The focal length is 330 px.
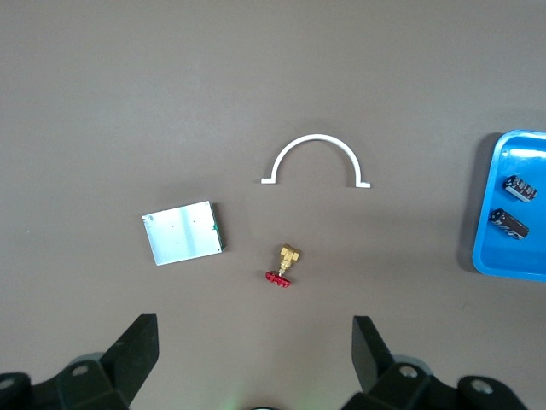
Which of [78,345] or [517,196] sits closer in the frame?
[517,196]

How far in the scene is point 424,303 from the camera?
2.125ft

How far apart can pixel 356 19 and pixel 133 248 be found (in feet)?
1.968

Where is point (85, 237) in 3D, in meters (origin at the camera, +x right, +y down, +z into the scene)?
(-0.381, 0.057, 0.658)

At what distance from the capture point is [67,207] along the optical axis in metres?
0.651

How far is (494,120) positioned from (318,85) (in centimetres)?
32.5

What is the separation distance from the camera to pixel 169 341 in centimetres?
68.2

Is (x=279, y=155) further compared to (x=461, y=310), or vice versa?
(x=461, y=310)

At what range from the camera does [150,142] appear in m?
0.626

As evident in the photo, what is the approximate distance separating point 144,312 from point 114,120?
384mm

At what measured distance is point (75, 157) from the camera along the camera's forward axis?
0.637 metres

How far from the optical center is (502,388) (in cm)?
9.5

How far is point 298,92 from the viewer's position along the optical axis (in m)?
0.602

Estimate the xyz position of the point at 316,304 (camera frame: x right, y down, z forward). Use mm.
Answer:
(80, 190, 657)

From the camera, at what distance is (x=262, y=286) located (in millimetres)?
657

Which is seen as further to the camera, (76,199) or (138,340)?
(76,199)

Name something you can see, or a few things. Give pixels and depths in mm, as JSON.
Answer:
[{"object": "white curved clip", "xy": [316, 137], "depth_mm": 592}, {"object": "red handle", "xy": [278, 279], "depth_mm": 620}, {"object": "gray flat box", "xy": [183, 232], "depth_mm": 611}]

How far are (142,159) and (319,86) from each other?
36.0cm
